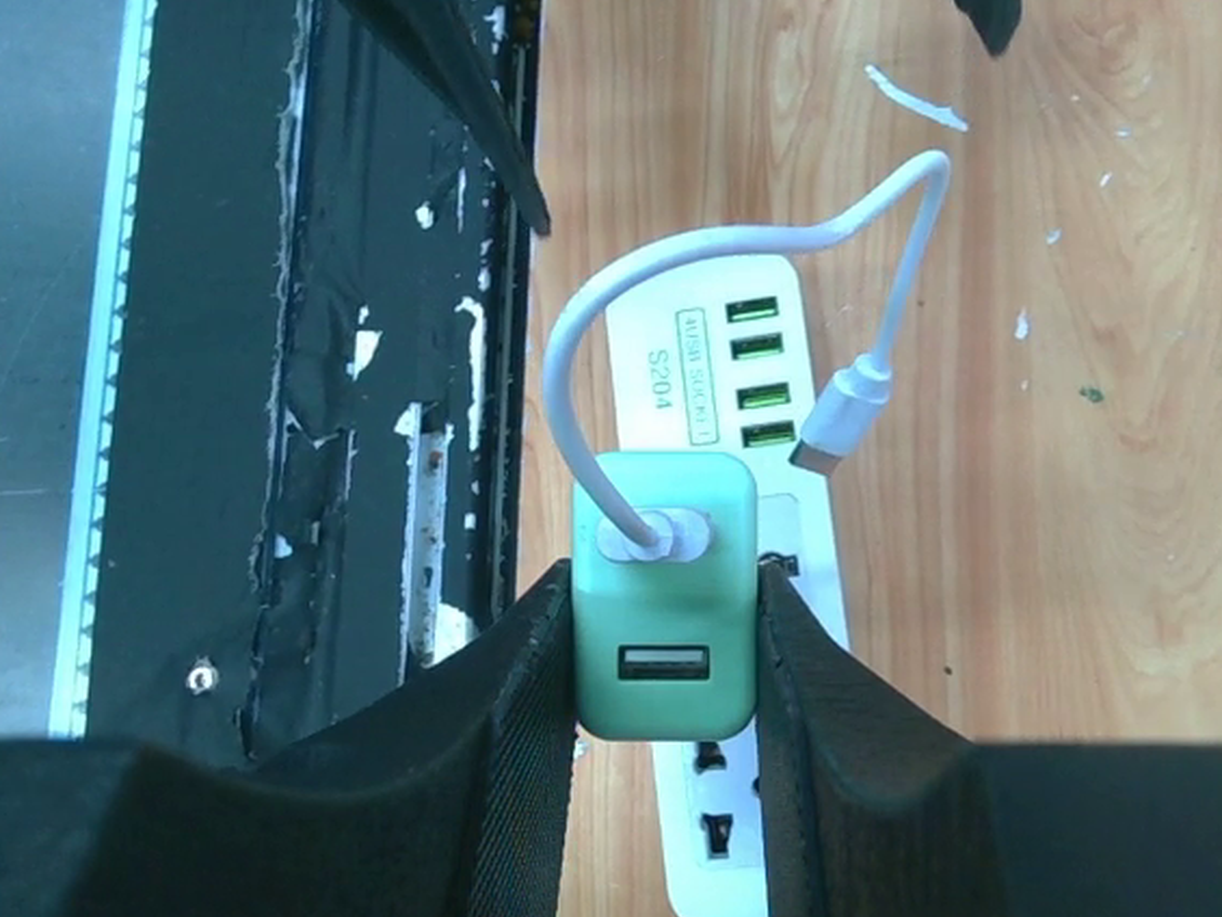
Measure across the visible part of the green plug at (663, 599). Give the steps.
True size ≈ 3.9 cm
Opposite edges: (661, 738), (666, 452)
Apparent size = √((666 - 661)² + (738 - 452)²) = 286 px
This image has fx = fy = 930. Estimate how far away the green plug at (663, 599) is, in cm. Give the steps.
Depth = focal length · true size / apparent size = 930 · 3.9 / 286 = 12.7 cm
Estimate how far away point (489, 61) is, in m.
0.281
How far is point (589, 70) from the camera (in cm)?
27.6
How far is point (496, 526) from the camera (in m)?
0.263
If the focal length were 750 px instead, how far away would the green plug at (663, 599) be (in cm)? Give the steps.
Depth = focal length · true size / apparent size = 750 · 3.9 / 286 = 10.2 cm
